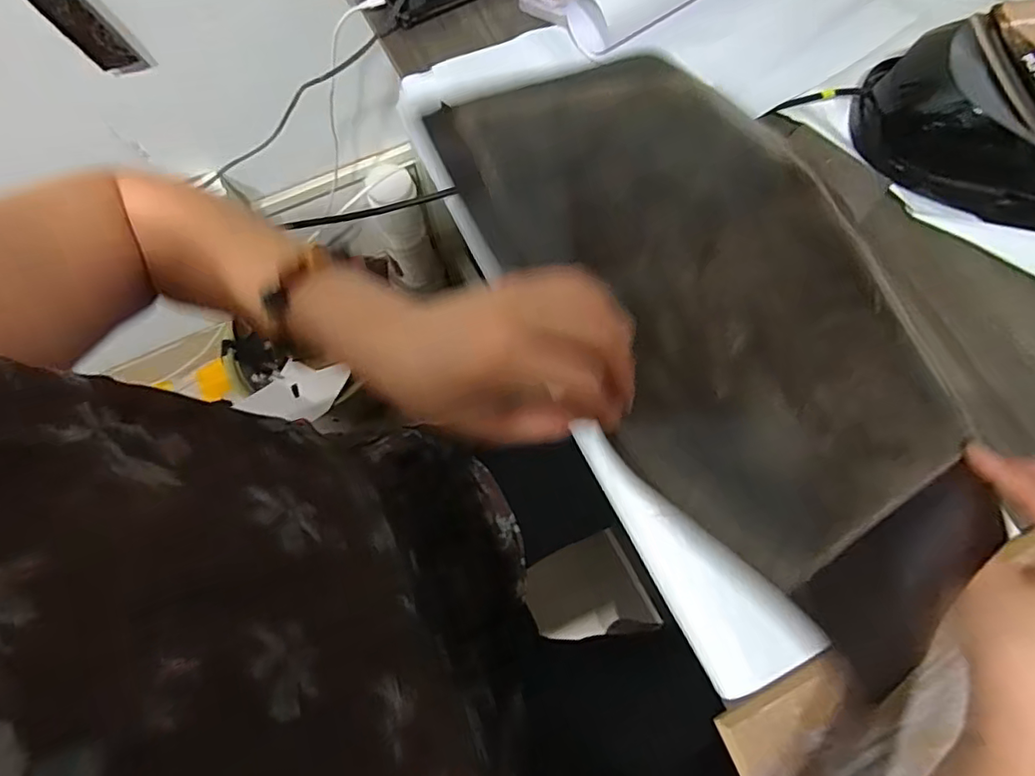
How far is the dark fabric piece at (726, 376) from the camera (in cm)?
34.0
